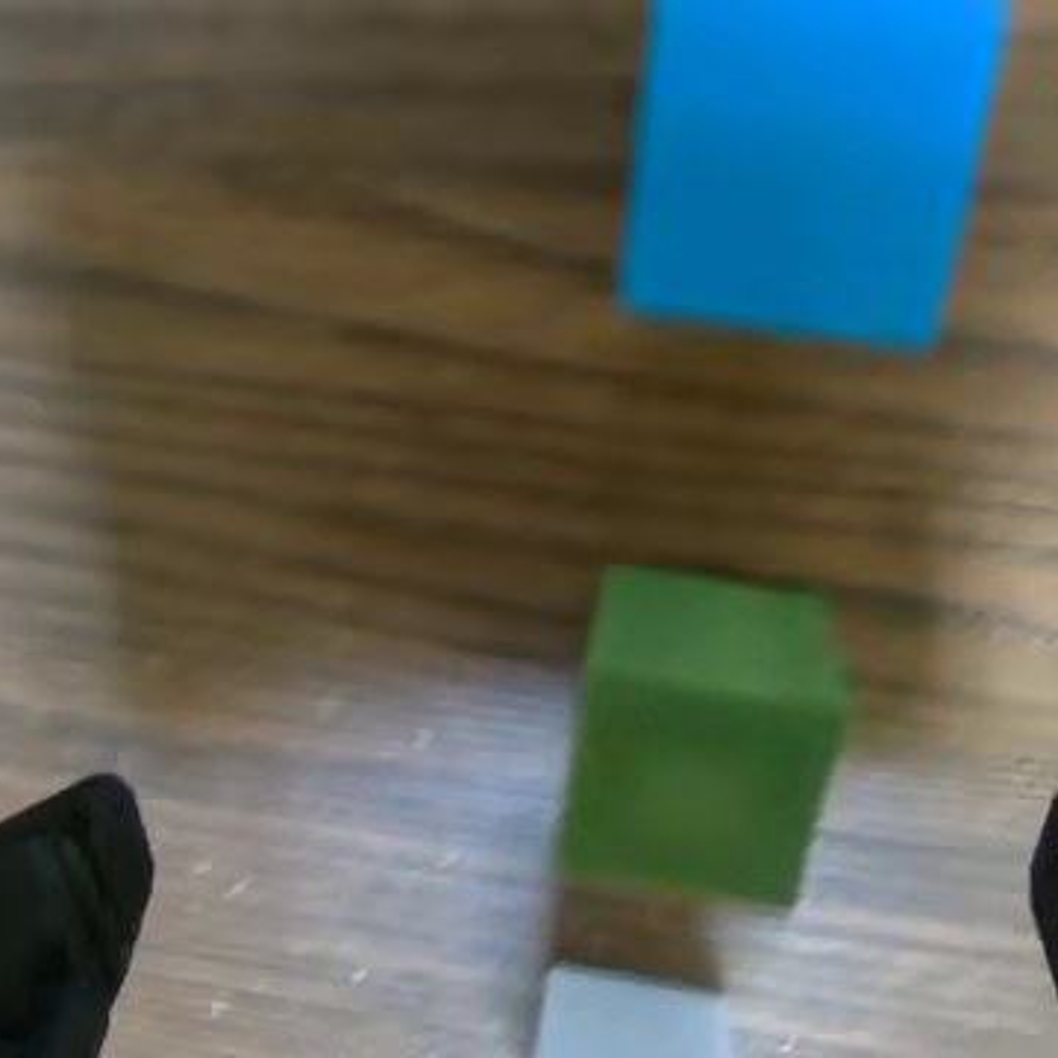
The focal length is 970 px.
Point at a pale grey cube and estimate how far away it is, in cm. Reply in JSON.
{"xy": [633, 1012], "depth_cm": 13.0}
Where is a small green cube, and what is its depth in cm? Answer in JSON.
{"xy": [697, 733], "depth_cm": 9.1}
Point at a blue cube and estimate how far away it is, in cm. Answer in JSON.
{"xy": [815, 148], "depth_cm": 7.3}
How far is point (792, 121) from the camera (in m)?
0.073
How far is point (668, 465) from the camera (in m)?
0.111
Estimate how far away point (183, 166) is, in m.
0.104
